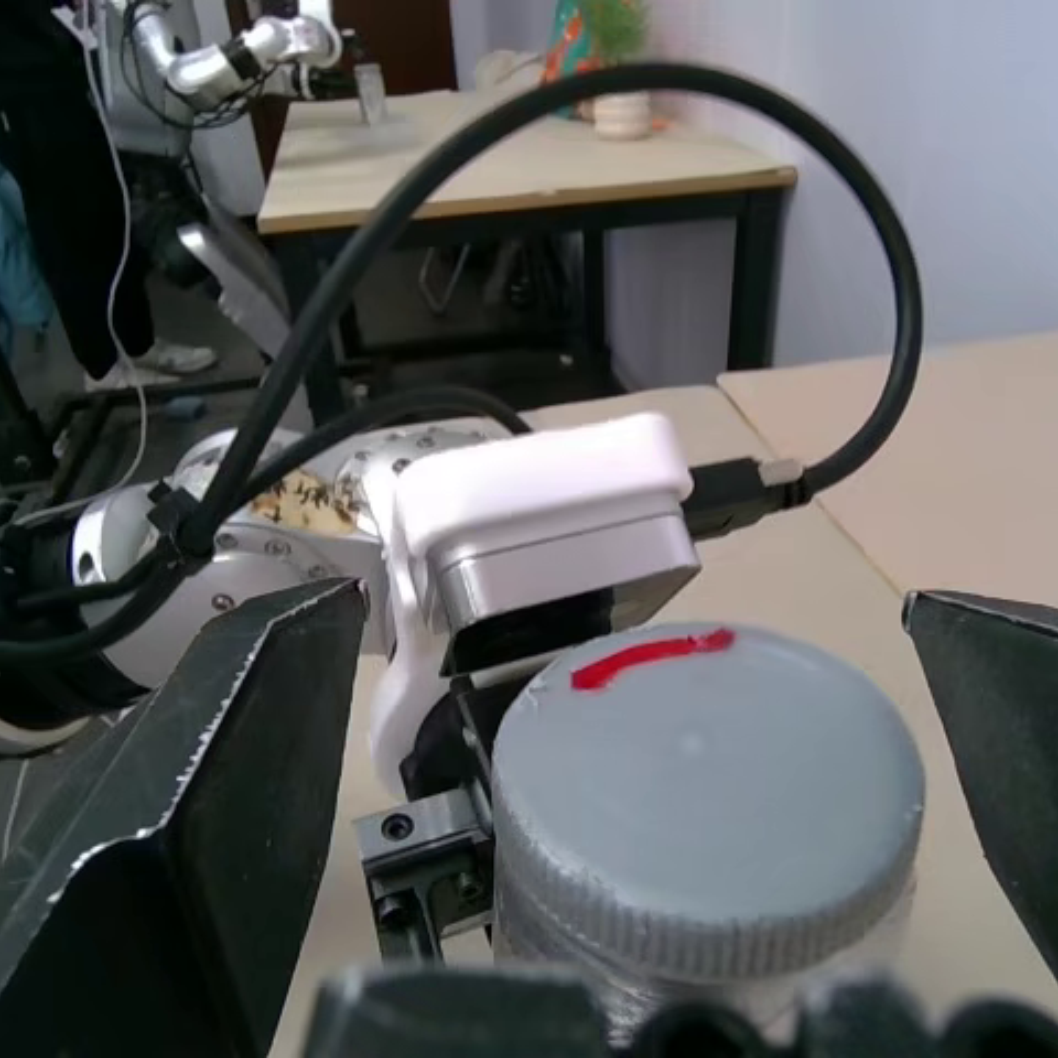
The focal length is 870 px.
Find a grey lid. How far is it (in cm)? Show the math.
Position in the image: (706, 814)
Opposite edges: (494, 802), (922, 802)
Size in the image = 922 - 494 = 428 px
True size ≈ 4.5 cm
Distance = focal length × true size / size in the image = 870 × 4.5 / 428 = 9.1 cm
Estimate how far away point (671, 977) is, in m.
0.08
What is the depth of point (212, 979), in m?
0.06
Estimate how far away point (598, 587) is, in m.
0.13
